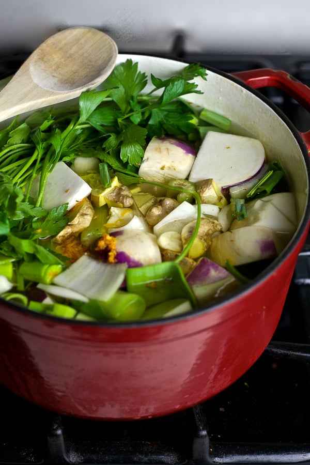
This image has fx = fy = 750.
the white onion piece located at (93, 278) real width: 2.9 cm
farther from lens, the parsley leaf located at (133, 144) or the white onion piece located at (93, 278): The parsley leaf
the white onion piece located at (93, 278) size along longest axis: 4.9 cm
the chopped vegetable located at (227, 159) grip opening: 6.3 cm
